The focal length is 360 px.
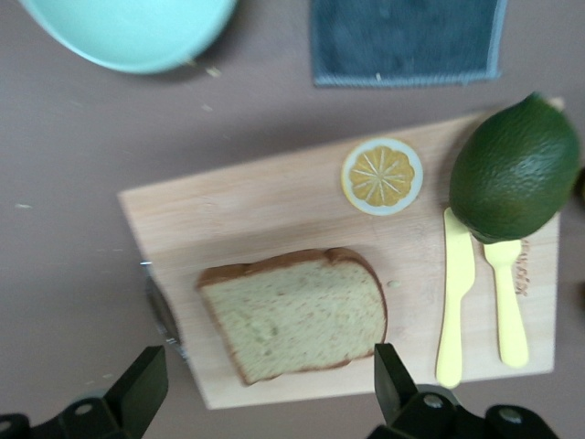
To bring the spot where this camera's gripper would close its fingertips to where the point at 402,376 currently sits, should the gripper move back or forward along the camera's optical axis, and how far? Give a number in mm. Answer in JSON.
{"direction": "back", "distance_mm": 45}

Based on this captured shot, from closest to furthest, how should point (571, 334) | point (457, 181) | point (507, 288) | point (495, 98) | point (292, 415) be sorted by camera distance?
point (457, 181) < point (495, 98) < point (507, 288) < point (571, 334) < point (292, 415)

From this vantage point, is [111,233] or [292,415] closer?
[111,233]

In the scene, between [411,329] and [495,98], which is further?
[411,329]

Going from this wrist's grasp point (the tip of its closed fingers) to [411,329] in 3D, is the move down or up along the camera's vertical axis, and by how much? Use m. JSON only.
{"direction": "down", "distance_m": 0.036}

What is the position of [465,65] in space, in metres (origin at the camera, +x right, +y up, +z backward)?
(0.115, 0.104, -0.235)

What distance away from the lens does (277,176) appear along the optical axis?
26.7cm

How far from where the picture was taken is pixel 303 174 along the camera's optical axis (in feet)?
0.87

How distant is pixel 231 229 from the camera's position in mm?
286

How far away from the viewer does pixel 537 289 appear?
0.29 metres

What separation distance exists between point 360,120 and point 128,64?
0.16 meters

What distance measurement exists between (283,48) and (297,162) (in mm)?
79

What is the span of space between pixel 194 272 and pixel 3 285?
0.20m

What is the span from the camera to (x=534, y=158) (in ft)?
0.62

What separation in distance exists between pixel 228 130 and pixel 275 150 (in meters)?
0.04

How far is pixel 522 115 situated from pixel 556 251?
13.9 centimetres

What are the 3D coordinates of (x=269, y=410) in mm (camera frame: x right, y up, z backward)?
(-27, -198, -369)

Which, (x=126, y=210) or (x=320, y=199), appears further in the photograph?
(x=126, y=210)

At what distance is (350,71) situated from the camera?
0.24 metres

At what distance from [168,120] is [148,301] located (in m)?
0.17

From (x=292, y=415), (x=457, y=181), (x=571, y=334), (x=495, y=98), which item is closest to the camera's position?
(x=457, y=181)

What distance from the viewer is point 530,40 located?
9.07 inches

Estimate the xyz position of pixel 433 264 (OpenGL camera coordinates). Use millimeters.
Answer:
(112, -35, -284)

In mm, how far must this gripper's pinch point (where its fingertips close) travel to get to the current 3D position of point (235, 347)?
159

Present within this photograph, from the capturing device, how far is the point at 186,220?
0.938 feet

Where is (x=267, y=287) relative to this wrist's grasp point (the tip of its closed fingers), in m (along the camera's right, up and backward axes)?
(-0.011, 0.006, -0.120)

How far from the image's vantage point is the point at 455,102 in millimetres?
248
